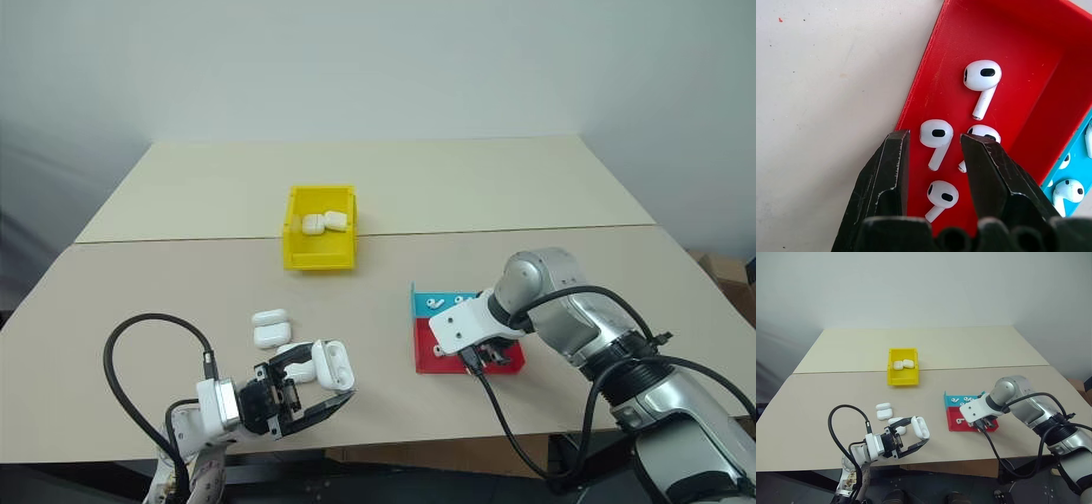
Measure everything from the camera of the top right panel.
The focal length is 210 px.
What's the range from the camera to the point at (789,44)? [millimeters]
96 millimeters.
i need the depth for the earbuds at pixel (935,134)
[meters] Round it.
0.10 meters.
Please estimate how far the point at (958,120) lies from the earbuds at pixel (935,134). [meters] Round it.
0.02 meters.
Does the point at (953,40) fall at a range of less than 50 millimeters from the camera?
No.
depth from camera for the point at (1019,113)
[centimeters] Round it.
12 centimeters.
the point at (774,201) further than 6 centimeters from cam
Yes.
